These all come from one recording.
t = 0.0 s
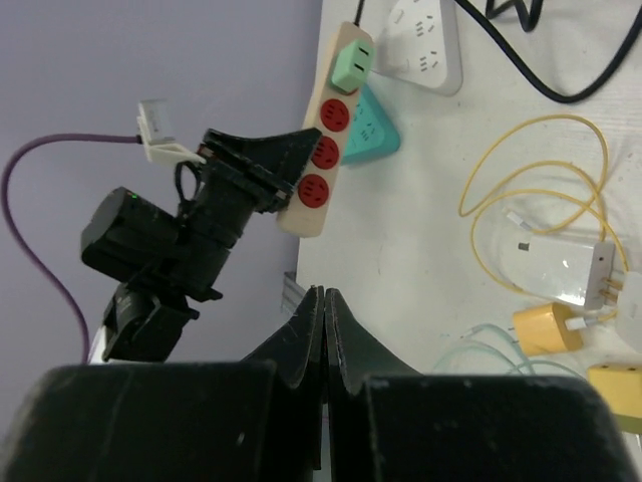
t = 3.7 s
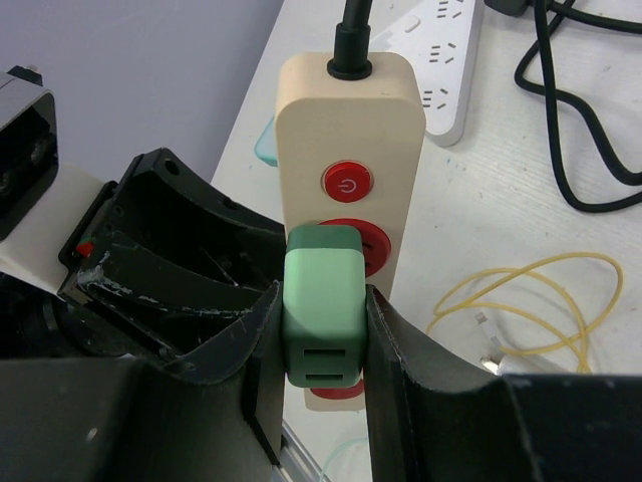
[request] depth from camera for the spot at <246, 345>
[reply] 8.8cm
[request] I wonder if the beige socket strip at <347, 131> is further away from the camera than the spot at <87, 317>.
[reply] no
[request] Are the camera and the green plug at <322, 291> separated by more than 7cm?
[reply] yes
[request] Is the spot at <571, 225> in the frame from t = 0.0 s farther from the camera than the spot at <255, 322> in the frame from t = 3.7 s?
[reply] yes
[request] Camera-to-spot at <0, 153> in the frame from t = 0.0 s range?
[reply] 56.2cm
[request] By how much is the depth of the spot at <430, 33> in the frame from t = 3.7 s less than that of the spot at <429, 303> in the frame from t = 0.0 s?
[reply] 14.0cm
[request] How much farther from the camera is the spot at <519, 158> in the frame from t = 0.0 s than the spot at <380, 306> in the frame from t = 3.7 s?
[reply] 26.5cm
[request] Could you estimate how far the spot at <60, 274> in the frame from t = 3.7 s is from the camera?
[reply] 16.1cm
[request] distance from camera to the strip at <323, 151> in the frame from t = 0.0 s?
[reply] 42.2cm
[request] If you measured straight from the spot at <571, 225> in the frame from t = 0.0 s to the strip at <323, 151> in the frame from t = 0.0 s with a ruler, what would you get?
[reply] 24.7cm
